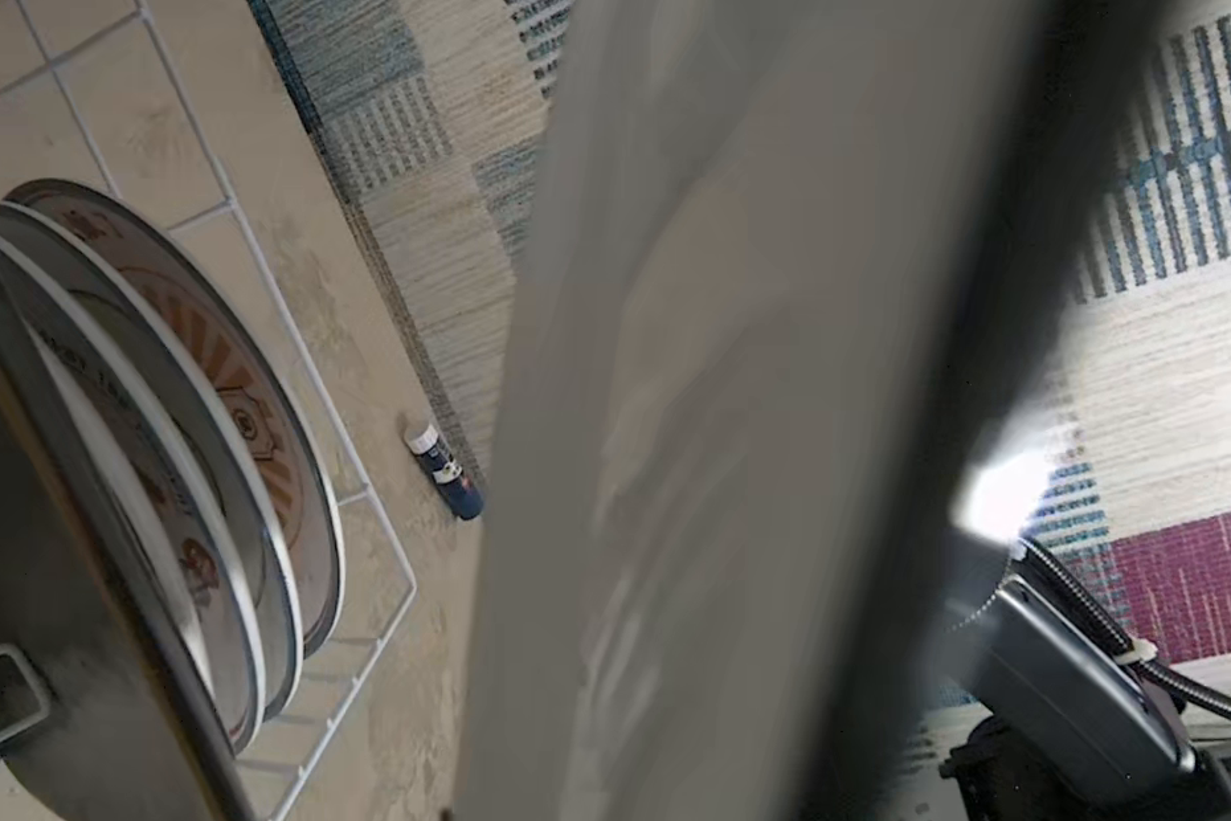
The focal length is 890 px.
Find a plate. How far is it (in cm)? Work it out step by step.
Location: (150, 462)
Opposite edges: (42, 265), (263, 697)
Size in the image = √((263 - 42)² + (697 - 265)²) = 485 px
Actual size ≈ 13.1 cm
Depth = focal length · actual size / size in the image = 890 · 13.1 / 485 = 24.0 cm
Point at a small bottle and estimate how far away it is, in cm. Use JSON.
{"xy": [424, 441], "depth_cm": 72.9}
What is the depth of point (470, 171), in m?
0.78
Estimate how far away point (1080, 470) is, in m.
0.74
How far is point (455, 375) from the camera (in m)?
0.85
